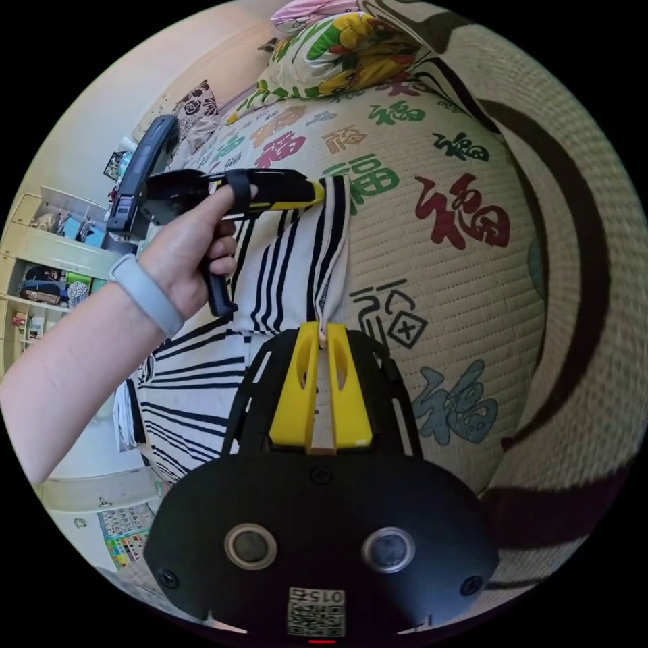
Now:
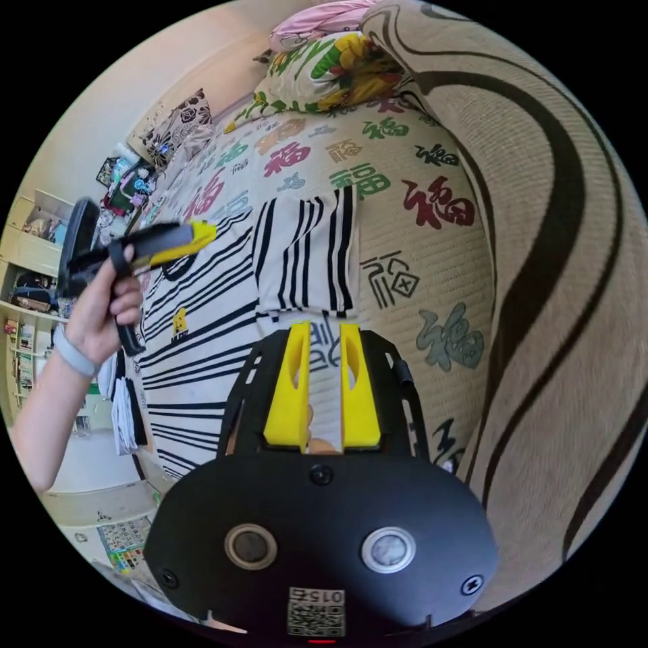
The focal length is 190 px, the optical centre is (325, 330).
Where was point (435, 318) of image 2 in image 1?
[440, 380]
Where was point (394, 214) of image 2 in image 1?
[401, 225]
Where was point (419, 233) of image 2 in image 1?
[434, 254]
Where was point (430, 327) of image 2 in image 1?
[432, 390]
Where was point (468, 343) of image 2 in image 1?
[478, 413]
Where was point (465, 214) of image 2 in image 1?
[498, 230]
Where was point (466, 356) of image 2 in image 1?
[471, 429]
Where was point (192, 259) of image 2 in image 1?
hidden
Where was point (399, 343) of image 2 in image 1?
hidden
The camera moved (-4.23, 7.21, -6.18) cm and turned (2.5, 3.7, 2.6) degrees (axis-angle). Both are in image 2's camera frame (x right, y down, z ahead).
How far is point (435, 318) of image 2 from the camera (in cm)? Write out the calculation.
Match in image 1: (440, 380)
Lens distortion: too large to triangulate
Estimated depth ≈ 24.4 cm
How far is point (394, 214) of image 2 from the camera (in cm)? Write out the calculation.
Match in image 1: (401, 225)
Lens distortion: too large to triangulate
Estimated depth ≈ 28.4 cm
